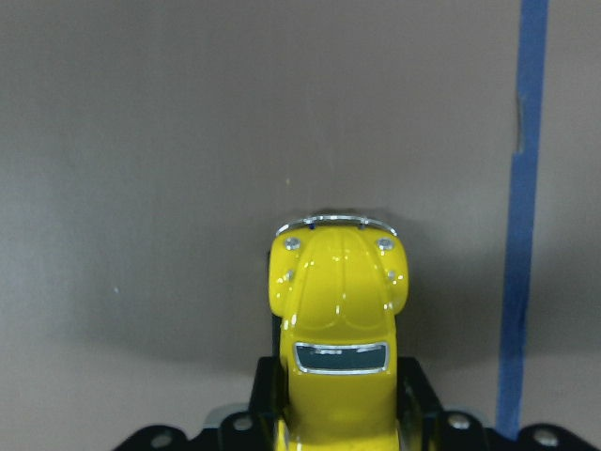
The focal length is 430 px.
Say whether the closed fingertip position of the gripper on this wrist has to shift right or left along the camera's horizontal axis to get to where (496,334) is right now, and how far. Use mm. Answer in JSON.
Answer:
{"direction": "right", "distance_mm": 63}

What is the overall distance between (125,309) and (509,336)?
149 millimetres

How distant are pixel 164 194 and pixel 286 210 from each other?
4.5 cm

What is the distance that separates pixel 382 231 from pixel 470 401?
81 mm

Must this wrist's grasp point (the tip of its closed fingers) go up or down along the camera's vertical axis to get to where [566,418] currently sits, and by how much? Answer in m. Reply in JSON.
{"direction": "down", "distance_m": 0.019}

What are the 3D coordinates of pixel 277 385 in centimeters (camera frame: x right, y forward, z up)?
(-0.9, 13.8, -5.1)

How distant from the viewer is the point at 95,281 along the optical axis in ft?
0.536

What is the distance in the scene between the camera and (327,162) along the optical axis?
159 mm

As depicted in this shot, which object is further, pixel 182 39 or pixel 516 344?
pixel 516 344

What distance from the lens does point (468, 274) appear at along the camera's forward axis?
0.545 ft

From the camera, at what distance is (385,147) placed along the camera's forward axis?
158 millimetres

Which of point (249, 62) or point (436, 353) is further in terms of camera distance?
point (436, 353)

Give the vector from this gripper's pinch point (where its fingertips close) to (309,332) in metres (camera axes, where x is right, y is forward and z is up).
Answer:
(-0.010, -0.024, 0.025)

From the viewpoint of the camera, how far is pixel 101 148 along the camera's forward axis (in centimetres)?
15.6

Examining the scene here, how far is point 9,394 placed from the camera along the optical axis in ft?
0.537

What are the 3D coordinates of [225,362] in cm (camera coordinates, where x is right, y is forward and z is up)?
(-3.0, 16.6, -5.3)

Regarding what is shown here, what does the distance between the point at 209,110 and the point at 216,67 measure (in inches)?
0.58

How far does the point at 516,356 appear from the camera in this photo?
0.560ft

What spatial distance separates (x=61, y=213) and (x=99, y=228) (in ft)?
0.047

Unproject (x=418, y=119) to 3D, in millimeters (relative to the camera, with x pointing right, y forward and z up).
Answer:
(41, 157, 38)

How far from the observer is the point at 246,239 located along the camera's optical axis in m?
0.163

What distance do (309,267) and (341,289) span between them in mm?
13

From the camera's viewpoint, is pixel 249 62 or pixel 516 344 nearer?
pixel 249 62

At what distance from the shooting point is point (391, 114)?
6.15 inches

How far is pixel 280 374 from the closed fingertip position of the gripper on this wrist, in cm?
2.7
